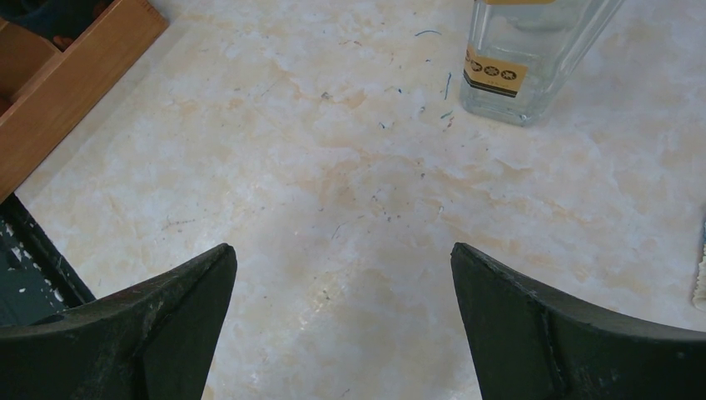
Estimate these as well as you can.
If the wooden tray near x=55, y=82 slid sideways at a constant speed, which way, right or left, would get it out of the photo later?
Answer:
right
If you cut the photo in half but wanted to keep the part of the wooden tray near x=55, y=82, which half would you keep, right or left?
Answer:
left
